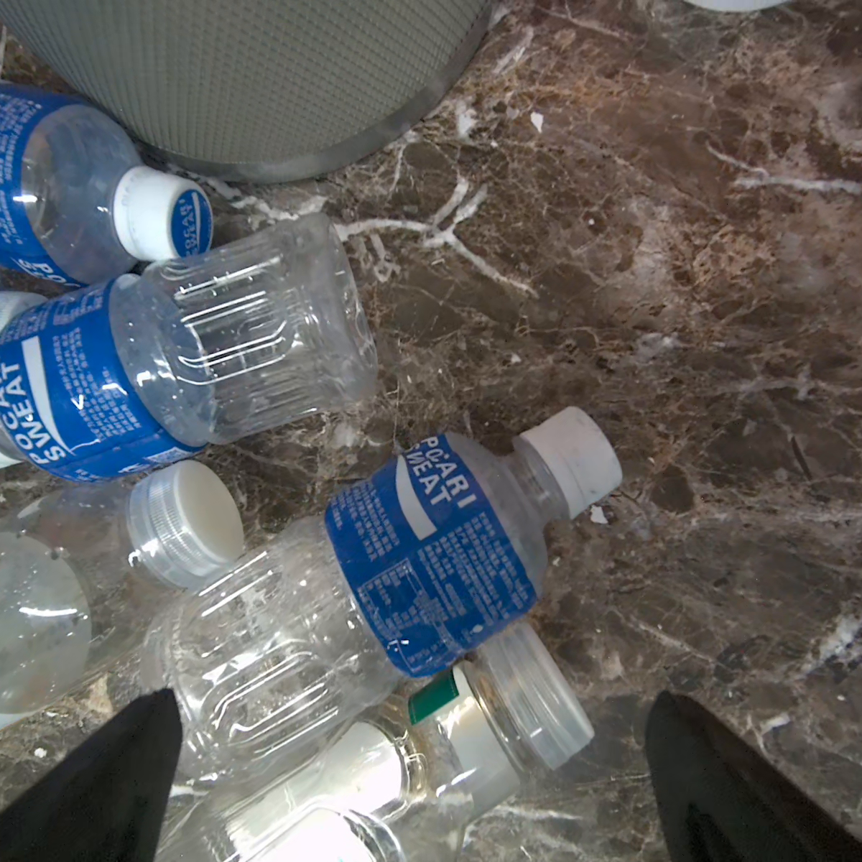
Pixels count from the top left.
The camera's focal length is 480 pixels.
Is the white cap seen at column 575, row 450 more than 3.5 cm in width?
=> No.
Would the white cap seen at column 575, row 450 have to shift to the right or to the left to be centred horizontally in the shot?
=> Left.
